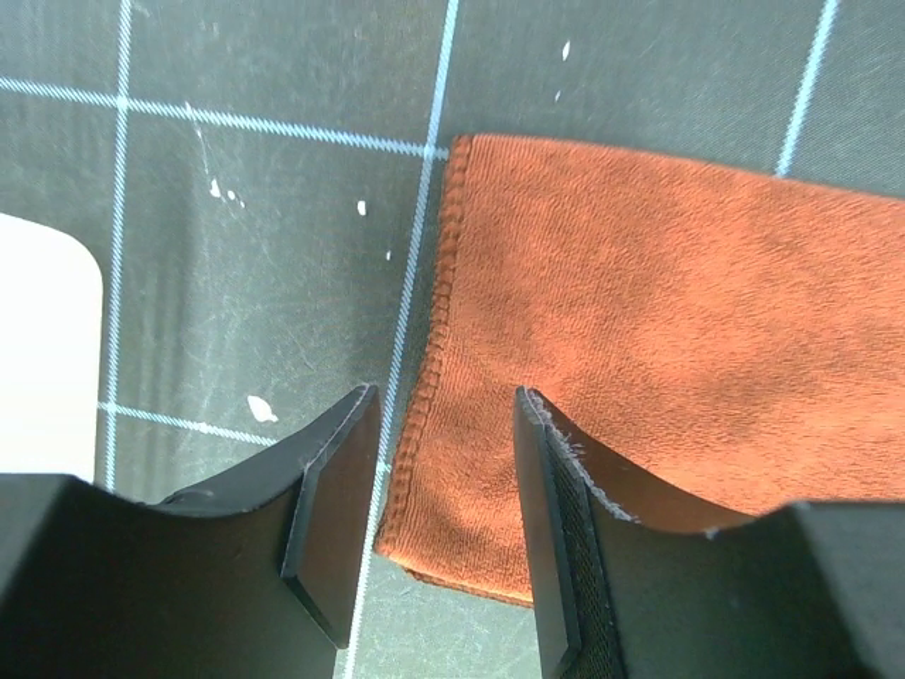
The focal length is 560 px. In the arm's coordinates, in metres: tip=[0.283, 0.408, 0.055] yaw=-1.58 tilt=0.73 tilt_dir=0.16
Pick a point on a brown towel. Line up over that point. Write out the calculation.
Brown towel: at (704, 311)
Where the gripper would land: (458, 382)
Error right in the picture ≈ 0.072 m
Error up in the picture ≈ 0.024 m
Picture right, in the arm's axes = (cos(yaw), sin(yaw)) = (cos(-1.58), sin(-1.58)) = (-0.009, -1.000)
Picture up, in the arm's axes = (-sin(yaw), cos(yaw)) = (1.000, -0.009)
Move = error right × picture right + error up × picture up = 0.072 × (-0.009, -1.000) + 0.024 × (1.000, -0.009) = (0.023, -0.072) m
Goal = tip + move = (0.283, 0.408) + (0.023, -0.072) = (0.306, 0.336) m
Distance to move = √(0.023² + (-0.072)²) = 0.076 m
Lined up already (within 0.02 m)? 0.076 ≥ 0.02, so no
